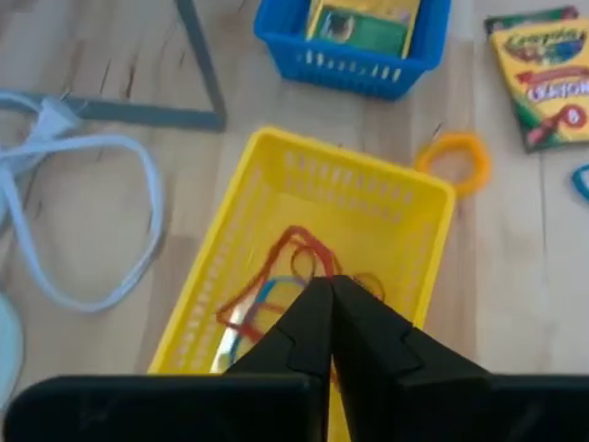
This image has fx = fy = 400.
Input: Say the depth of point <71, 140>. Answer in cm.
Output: 26
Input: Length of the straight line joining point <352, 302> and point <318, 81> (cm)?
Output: 23
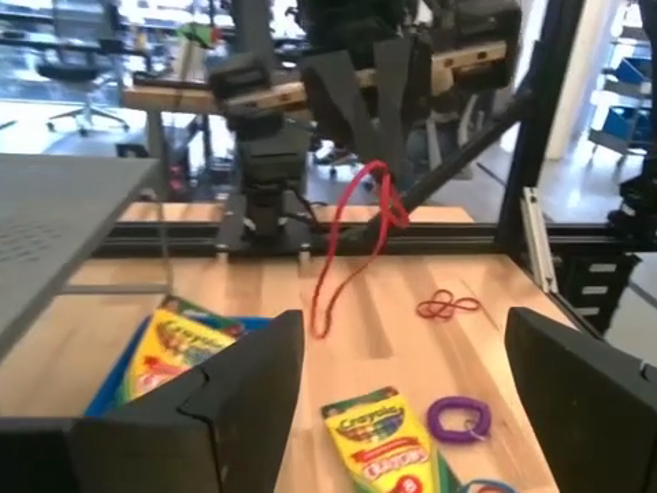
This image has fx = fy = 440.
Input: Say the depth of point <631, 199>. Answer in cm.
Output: 67
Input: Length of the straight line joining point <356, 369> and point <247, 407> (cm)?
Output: 37
